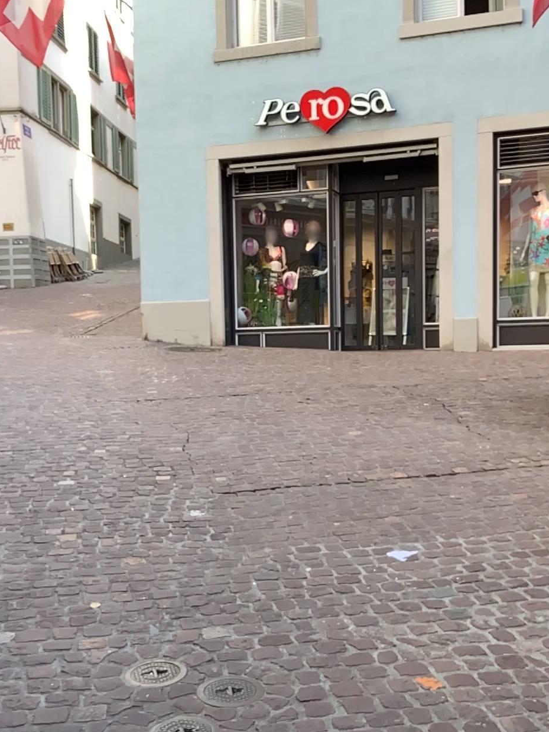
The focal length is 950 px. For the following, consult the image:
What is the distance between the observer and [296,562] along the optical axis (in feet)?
13.4

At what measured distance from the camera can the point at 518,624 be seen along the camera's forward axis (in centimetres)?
335

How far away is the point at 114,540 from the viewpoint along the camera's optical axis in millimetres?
4391

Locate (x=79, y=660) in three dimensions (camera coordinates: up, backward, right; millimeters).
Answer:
(-981, -3100, -649)

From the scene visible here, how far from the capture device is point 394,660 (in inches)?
121

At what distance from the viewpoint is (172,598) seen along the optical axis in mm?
3679

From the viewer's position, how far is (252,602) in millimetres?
3631

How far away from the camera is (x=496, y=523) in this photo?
4532 mm

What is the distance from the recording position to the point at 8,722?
8.77ft

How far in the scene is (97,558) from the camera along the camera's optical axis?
4.14 meters
